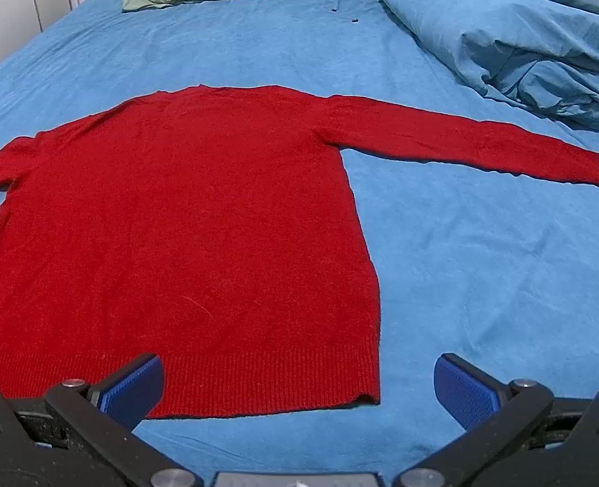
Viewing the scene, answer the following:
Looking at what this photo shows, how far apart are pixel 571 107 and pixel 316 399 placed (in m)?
0.656

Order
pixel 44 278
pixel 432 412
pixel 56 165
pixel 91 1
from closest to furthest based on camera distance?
1. pixel 432 412
2. pixel 44 278
3. pixel 56 165
4. pixel 91 1

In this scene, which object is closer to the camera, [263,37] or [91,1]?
[263,37]

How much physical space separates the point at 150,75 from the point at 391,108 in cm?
46.8

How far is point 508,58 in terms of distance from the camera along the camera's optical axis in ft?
1.918

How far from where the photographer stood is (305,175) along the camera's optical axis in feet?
1.586

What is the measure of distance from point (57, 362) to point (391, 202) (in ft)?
1.222

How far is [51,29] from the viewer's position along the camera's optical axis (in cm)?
110.5

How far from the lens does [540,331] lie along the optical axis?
1.094 feet

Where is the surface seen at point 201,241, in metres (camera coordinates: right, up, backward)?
(-0.097, 0.002, -0.407)

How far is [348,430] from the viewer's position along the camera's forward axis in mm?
280

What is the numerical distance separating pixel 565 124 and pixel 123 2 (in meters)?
1.395

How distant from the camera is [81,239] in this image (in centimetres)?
41.0

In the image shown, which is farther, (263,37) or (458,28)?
(263,37)

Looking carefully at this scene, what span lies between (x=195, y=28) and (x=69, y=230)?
0.766 metres

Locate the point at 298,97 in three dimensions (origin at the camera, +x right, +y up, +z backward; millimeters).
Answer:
(-1, 230, -634)

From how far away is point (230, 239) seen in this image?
41.0 cm

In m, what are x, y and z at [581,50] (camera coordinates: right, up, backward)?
(0.472, 0.331, -0.539)

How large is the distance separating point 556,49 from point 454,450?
2.381 ft

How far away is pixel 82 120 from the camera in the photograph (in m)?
0.602

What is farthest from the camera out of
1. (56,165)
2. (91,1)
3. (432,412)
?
(91,1)

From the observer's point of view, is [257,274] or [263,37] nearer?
[257,274]

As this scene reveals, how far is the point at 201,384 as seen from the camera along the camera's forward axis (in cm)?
30.3
